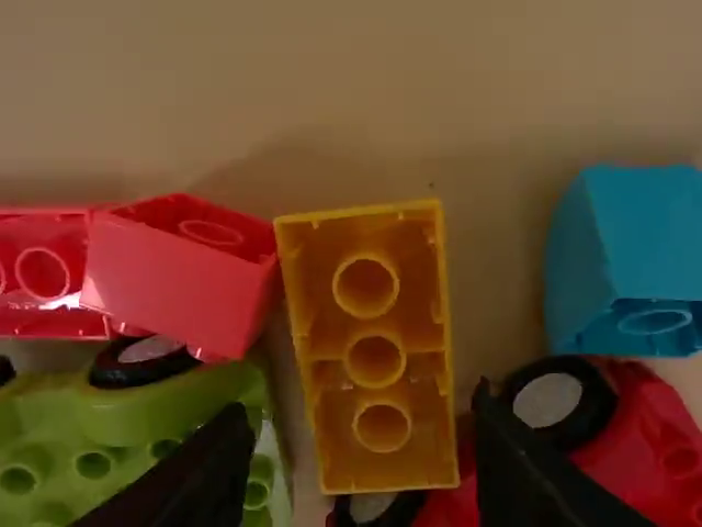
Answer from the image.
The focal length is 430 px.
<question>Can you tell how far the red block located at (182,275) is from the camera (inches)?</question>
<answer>roughly 3.0 in</answer>
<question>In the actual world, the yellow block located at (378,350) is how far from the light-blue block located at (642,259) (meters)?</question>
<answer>roughly 0.054 m</answer>
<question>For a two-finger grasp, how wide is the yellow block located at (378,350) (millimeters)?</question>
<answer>roughly 32 mm</answer>
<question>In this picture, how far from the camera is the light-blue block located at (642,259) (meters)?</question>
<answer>roughly 0.077 m</answer>
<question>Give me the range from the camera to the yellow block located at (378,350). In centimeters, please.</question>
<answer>roughly 9.4 cm</answer>
